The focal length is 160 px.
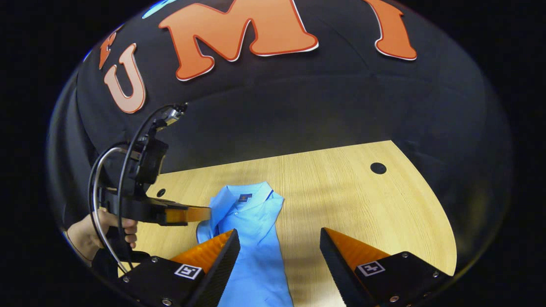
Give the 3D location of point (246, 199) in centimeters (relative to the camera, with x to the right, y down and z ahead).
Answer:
(-7.7, 15.0, 43.5)

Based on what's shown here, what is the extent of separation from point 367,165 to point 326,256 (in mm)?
426

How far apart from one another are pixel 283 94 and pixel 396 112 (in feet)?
1.226

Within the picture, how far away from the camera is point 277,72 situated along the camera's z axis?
1.095 ft

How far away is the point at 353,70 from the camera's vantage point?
12.12 inches

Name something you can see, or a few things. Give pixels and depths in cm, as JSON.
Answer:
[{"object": "shirt", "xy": [255, 264], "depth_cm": 24.7}, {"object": "black booth wall", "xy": [333, 106], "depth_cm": 40.4}, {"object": "table", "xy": [383, 220], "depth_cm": 26.9}]

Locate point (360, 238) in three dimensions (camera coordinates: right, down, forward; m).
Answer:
(0.188, 0.200, 0.251)

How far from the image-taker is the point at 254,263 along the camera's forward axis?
250 mm

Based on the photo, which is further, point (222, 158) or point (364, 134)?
point (222, 158)

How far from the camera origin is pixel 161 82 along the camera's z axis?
324mm

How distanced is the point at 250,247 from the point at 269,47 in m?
0.510

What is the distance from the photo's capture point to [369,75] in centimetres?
30.8

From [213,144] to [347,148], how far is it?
0.482 meters

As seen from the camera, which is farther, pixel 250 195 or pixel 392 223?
pixel 250 195

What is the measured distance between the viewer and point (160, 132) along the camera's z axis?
1.521 feet

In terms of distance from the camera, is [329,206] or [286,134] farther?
[286,134]

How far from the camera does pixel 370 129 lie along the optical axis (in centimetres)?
46.3

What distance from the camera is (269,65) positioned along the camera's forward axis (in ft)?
1.047
